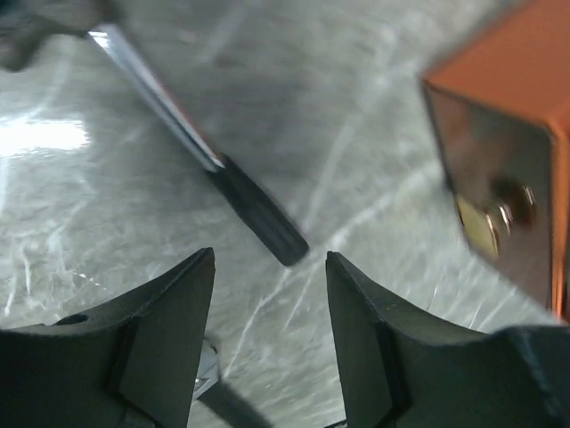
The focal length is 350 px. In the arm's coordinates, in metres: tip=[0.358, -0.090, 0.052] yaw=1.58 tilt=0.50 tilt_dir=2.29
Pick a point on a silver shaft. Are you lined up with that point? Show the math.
Silver shaft: pixel (108, 36)
Spot straight below the gripper: (247, 218)
Error right in the picture: about -0.045 m
Error up in the picture: about 0.084 m
Picture right, in the arm's axes = (cos(yaw), sin(yaw)) = (cos(1.58), sin(1.58)) = (-0.009, 1.000)
Picture up, in the arm's axes = (-sin(yaw), cos(yaw)) = (-1.000, -0.009)
Move = error right * picture right + error up * picture up = -0.045 * (-0.009, 1.000) + 0.084 * (-1.000, -0.009) = (-0.084, -0.046) m
Target = tip + move = (0.358, -0.090) + (-0.084, -0.046) = (0.274, -0.136) m
Distance to move = sqrt((-0.084)^2 + (-0.046)^2) = 0.096 m
Lined up (within 0.02 m)? 0.096 >= 0.02, so no
